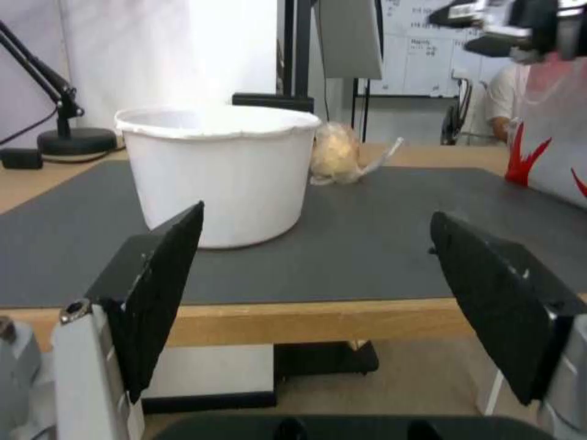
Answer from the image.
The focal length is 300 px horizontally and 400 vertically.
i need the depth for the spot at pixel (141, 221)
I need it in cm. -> 35.5 cm.
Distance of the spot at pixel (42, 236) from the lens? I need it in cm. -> Close to 31.1 cm.
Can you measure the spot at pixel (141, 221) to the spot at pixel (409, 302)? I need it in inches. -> 11.9 in or so.
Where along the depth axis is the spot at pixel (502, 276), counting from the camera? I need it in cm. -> 8.8 cm, roughly.
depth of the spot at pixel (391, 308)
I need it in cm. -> Somewhere near 25.4 cm.
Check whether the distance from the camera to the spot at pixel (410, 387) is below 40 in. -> No
